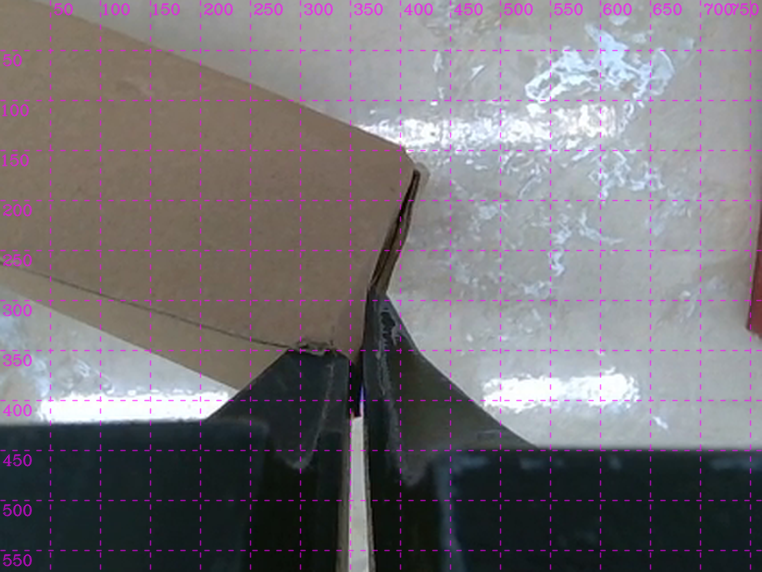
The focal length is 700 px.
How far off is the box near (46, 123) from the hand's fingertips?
73 mm

